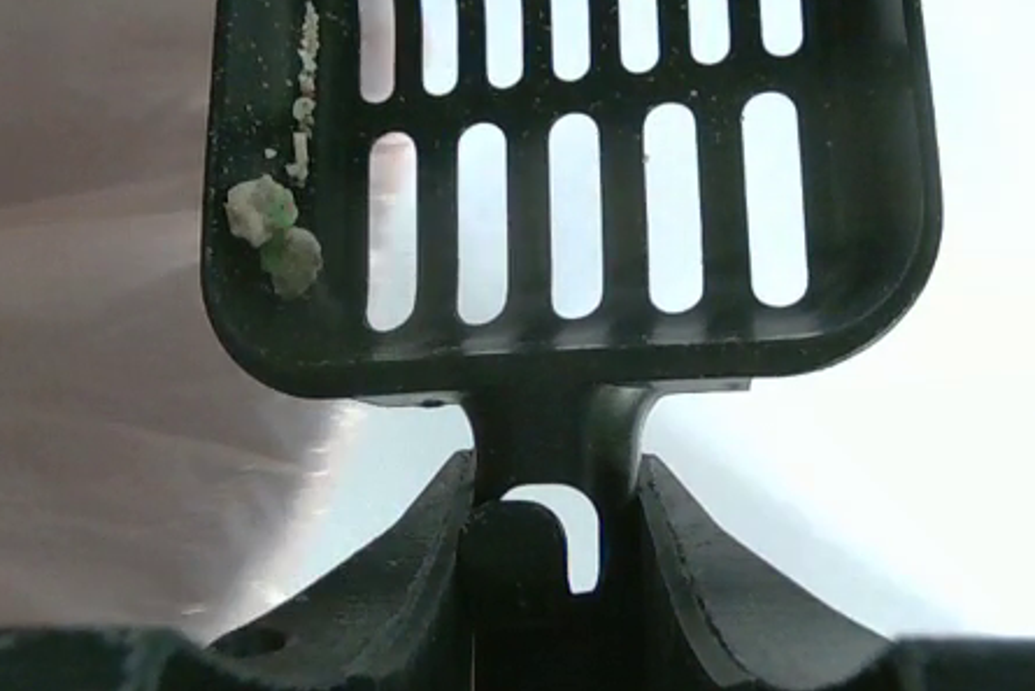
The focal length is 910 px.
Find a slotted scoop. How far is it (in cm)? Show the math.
Location: (557, 392)
Edges: (208, 153), (936, 153)
Size in pixels = 936 - 208 = 728 px
Real size ~ 9.9 cm
Depth = focal length * real size / size in pixels = 910 * 9.9 / 728 = 12.4 cm
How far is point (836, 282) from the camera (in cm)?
12.6
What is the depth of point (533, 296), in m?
0.136
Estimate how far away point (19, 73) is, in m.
0.177
